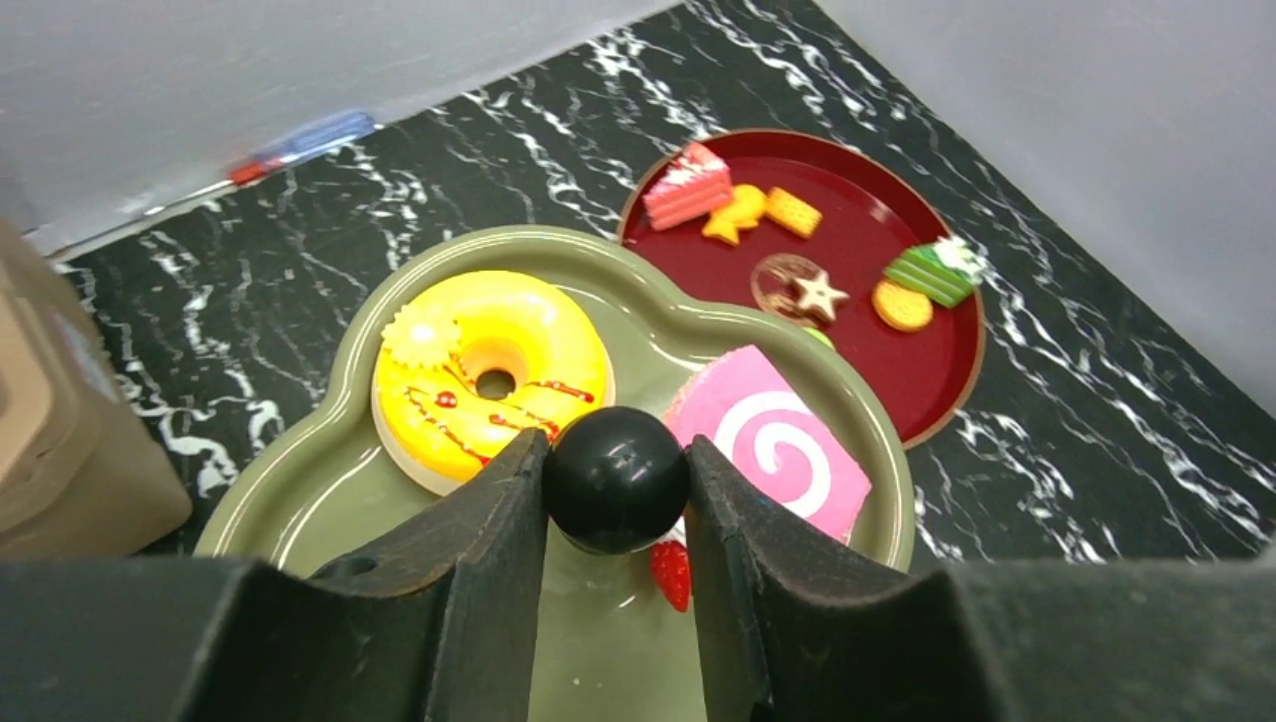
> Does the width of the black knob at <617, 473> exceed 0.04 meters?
no
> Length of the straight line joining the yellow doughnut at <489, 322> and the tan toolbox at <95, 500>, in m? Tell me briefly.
~0.261 meters
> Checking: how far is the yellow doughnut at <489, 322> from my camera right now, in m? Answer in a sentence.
It's roughly 0.175 meters from the lens.
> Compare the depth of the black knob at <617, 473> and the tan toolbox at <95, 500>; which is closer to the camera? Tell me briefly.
Should be the black knob.
